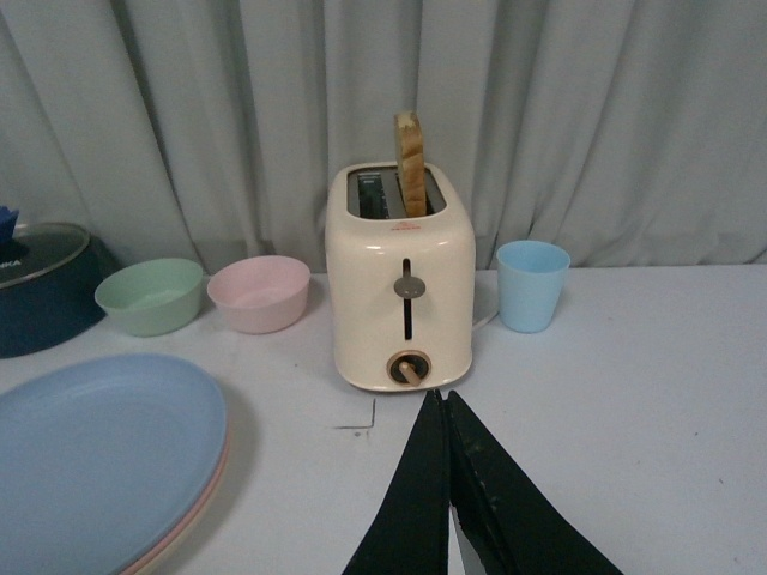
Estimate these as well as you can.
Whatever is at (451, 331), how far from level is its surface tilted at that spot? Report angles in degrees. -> 89°.
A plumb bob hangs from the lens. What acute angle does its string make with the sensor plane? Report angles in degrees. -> 31°.
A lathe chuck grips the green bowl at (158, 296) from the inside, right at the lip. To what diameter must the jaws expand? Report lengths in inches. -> 4.4 inches.
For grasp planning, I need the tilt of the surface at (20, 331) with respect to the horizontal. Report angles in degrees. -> 84°.
